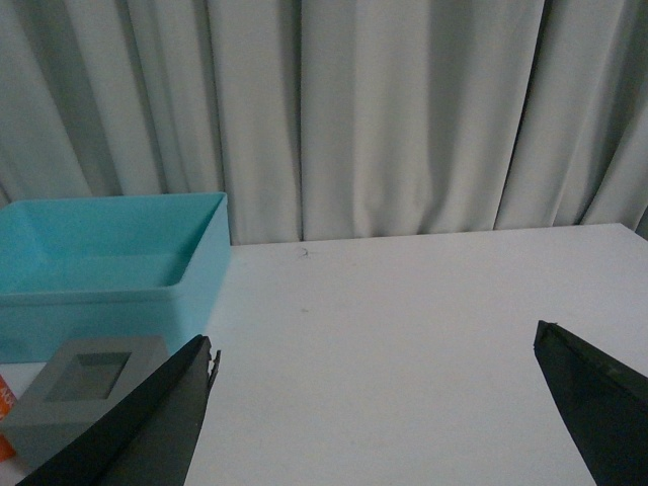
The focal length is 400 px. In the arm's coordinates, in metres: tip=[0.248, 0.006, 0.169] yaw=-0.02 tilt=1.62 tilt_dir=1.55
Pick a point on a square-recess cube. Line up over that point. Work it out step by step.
Square-recess cube: pixel (91, 374)
Where the gripper would land: below the picture
Offset right in the picture ≈ -0.219 m
Offset up in the picture ≈ 0.181 m
Picture right, in the arm's axes = (cos(yaw), sin(yaw)) = (cos(-0.02), sin(-0.02)) = (1.000, -0.020)
Picture up, in the arm's axes = (-sin(yaw), cos(yaw)) = (0.020, 1.000)
Move = offset right * picture right + offset up * picture up = -0.219 * (1.000, -0.020) + 0.181 * (0.020, 1.000) = (-0.215, 0.185) m
Goal = tip + move = (0.248, 0.006) + (-0.215, 0.185) = (0.033, 0.191) m
Length of the move = sqrt((-0.215)^2 + 0.185^2) = 0.284 m
Lined up to begin with (within 0.02 m)? 0.284 >= 0.02, so no
